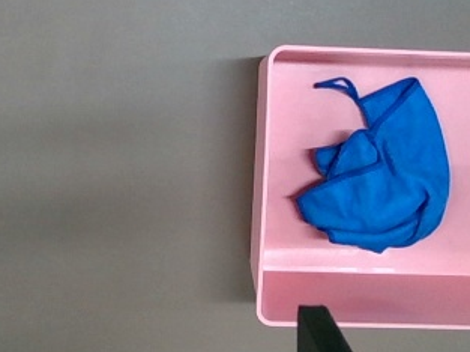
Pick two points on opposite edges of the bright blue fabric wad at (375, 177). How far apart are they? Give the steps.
Physical size: about 16.0 cm
Edges: (364, 247), (390, 86)
Size in the image = sqrt((390 - 364)^2 + (247 - 86)^2) = 163 px
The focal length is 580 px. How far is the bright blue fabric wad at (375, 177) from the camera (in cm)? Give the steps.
Depth = focal length * physical size / size in the image = 580 * 16.0 / 163 = 56.9 cm
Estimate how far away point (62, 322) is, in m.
0.612
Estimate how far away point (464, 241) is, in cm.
60.0
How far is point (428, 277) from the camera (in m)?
0.600
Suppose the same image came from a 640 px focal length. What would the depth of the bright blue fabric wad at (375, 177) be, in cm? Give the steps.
Depth = focal length * physical size / size in the image = 640 * 16.0 / 163 = 62.8 cm
